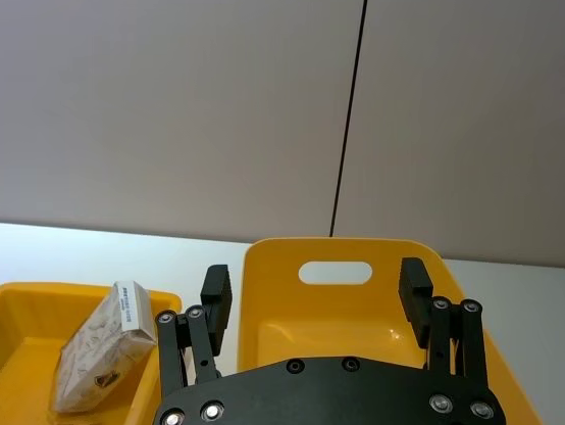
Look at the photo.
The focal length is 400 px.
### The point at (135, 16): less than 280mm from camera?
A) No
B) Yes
A

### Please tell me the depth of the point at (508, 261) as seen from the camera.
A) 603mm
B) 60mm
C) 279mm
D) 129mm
A

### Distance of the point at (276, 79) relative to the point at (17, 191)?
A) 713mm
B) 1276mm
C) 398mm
C

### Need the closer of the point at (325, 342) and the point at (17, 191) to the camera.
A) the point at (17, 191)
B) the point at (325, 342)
B

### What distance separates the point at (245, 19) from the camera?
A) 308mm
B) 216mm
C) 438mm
C

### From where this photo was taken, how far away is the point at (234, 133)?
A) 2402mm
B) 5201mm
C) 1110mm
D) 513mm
D

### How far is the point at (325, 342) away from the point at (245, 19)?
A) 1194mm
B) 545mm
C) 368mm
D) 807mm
C

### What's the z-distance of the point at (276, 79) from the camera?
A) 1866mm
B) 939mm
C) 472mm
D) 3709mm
C

